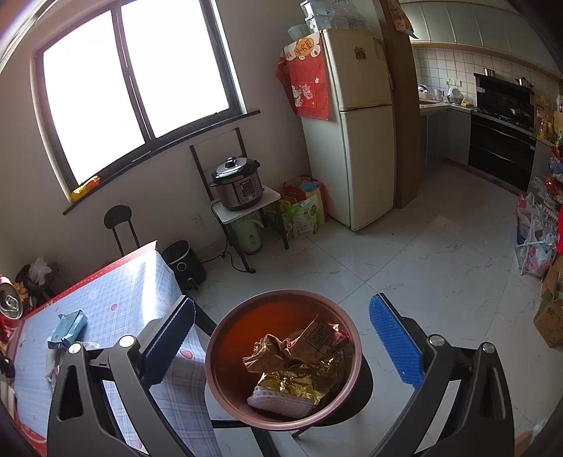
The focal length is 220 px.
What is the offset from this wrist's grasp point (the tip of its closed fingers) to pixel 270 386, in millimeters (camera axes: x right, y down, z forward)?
(-18, 228, 177)

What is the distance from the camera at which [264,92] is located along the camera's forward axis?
4.275 feet

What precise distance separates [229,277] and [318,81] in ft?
4.538

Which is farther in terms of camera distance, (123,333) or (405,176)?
(405,176)

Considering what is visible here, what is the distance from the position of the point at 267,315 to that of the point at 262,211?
1272mm

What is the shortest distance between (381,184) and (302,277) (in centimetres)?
85.6

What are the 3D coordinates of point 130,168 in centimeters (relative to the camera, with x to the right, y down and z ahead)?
(-95.6, -41.3, 109.6)

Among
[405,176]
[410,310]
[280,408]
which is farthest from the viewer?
[405,176]

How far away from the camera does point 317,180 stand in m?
1.615

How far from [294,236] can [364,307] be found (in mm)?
755

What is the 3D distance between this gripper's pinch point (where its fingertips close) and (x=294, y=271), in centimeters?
125.9

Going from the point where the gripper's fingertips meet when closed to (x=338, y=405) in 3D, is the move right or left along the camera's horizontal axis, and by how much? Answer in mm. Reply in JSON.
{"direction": "right", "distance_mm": 77}

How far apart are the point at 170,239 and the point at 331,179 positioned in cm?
125.2

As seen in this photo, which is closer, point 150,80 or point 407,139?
point 150,80

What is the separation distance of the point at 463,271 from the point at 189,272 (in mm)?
1801

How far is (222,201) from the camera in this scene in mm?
1270

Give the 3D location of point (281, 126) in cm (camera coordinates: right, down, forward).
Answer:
(0.7, -80.2, 148.3)

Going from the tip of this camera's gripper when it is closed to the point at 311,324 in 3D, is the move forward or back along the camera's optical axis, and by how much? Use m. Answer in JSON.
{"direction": "forward", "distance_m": 0.165}

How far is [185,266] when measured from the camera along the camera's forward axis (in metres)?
1.320

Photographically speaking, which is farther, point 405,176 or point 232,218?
point 405,176

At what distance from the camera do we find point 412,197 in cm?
163.2

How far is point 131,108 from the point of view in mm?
1026

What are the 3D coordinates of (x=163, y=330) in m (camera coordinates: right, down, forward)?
(-0.051, 0.042, 0.078)

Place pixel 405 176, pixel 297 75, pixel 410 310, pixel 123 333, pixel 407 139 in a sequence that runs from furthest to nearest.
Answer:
pixel 405 176, pixel 407 139, pixel 297 75, pixel 410 310, pixel 123 333

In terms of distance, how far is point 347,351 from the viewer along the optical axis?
31.9 centimetres

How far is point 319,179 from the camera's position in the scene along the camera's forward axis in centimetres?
158.7

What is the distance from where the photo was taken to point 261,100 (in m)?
1.330
